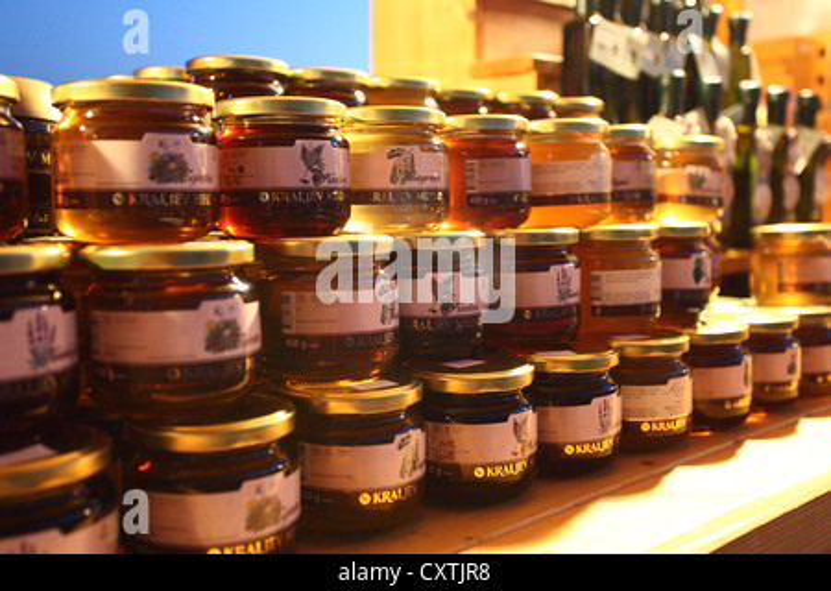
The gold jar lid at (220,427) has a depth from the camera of 68.3 centimeters.
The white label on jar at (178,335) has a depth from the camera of 67.6 centimeters.
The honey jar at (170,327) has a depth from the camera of 67.5 centimeters.
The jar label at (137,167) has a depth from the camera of 70.1 centimeters.
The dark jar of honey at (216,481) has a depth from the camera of 67.6 centimeters.
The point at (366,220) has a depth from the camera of 84.3 centimeters.
